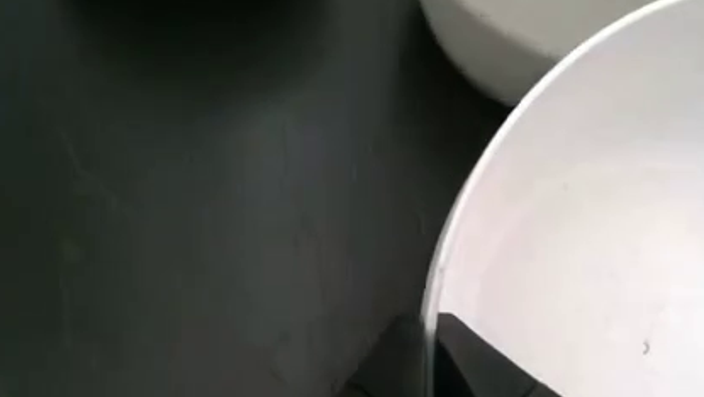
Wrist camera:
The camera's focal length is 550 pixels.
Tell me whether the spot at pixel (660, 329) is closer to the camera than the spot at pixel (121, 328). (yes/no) yes
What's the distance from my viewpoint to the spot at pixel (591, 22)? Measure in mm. 245 mm
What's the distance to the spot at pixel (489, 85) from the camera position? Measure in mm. 209 mm
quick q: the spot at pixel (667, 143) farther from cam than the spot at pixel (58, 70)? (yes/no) no
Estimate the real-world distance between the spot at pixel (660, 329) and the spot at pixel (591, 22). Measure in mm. 156 mm
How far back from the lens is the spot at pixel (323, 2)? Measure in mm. 255 mm
